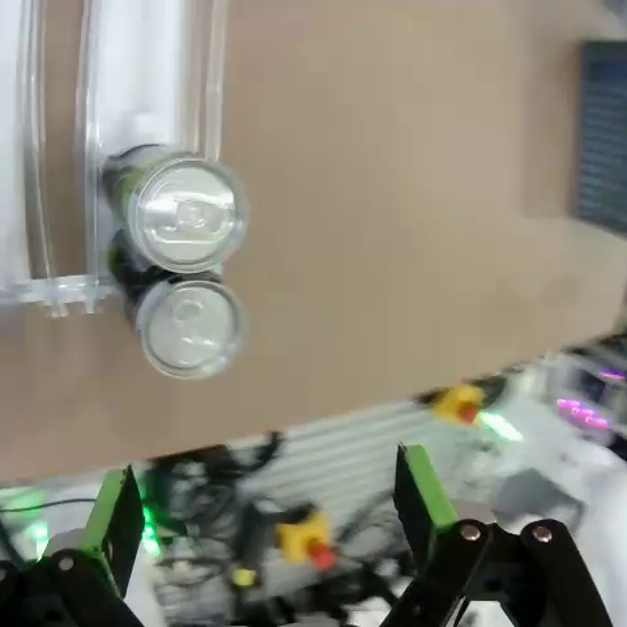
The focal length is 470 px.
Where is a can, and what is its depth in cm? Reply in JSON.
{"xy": [180, 205], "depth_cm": 21.1}
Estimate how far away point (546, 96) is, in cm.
47.3
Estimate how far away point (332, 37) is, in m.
0.350
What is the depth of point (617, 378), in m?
2.037
